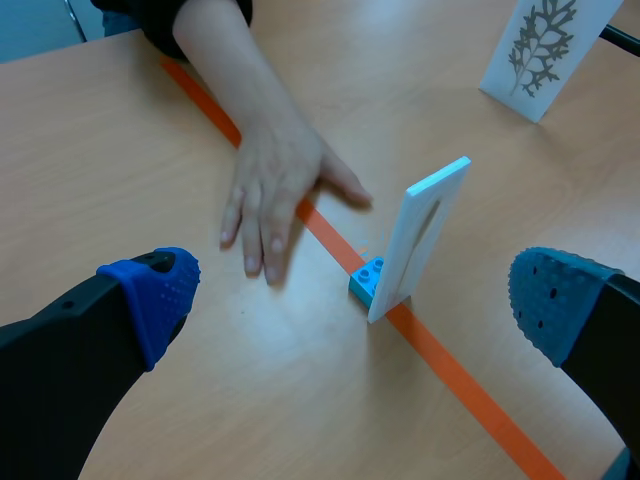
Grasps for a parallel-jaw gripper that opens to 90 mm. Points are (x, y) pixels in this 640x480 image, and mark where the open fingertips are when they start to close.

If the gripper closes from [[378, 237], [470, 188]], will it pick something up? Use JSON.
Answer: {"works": true}

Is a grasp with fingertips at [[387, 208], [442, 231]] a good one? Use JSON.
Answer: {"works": true}

